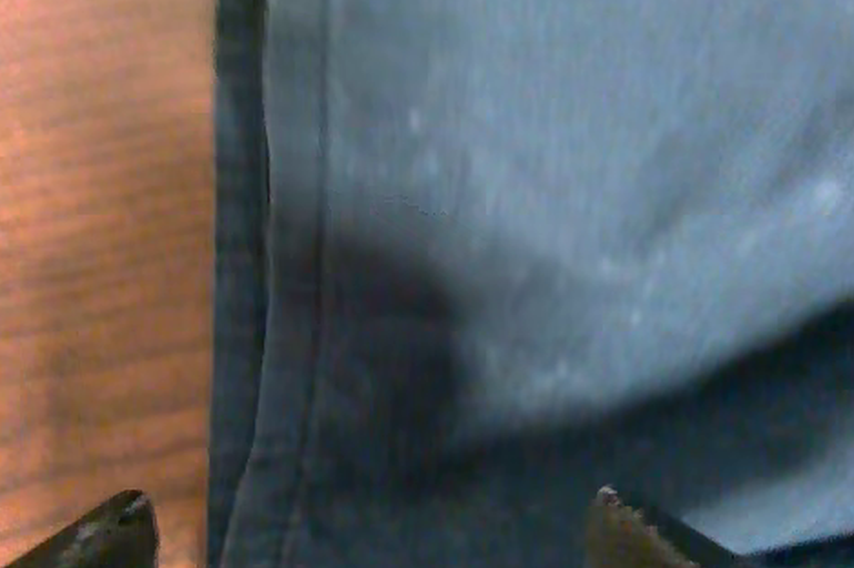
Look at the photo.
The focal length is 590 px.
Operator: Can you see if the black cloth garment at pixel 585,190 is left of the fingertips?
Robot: no
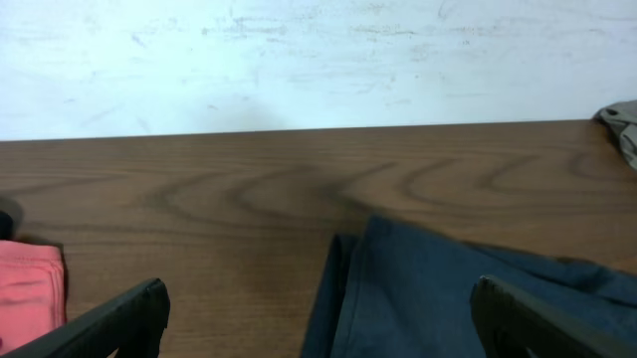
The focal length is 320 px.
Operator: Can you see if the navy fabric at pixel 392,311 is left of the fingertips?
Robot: no
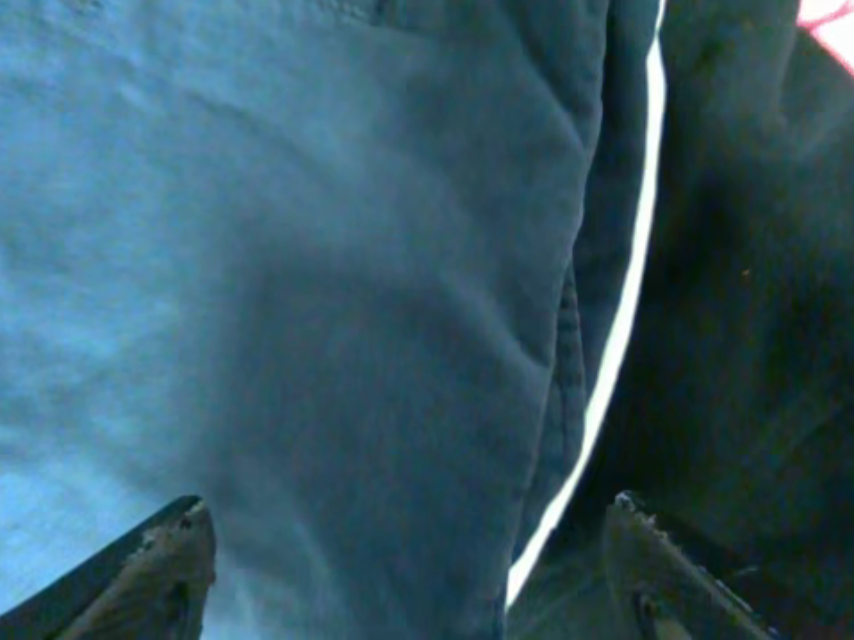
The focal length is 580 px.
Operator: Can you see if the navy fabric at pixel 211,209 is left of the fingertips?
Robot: yes
